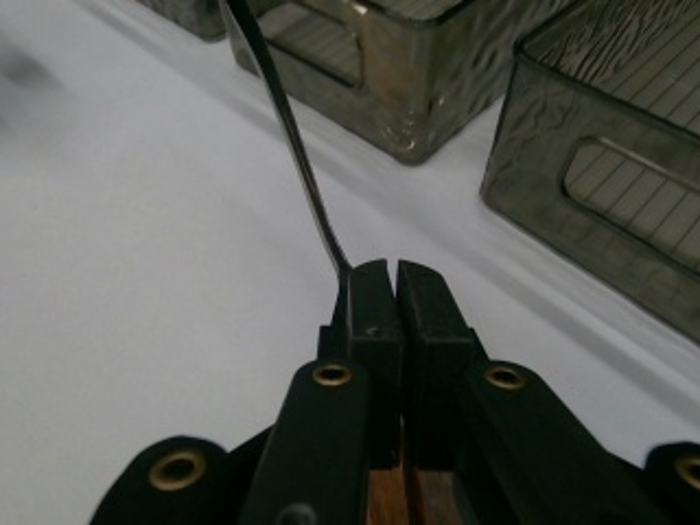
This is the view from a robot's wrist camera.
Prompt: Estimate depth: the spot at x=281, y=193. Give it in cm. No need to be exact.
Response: 24

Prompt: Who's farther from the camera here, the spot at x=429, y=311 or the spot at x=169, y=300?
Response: spot at x=169, y=300

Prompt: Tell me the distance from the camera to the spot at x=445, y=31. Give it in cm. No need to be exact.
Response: 19

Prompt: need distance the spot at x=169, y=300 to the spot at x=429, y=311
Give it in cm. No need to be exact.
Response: 15

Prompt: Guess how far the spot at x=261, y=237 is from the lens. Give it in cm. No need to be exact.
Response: 22

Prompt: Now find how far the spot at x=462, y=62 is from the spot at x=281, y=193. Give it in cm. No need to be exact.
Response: 10

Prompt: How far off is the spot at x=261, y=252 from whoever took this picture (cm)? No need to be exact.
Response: 22

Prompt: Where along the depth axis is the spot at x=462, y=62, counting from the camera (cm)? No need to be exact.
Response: 21

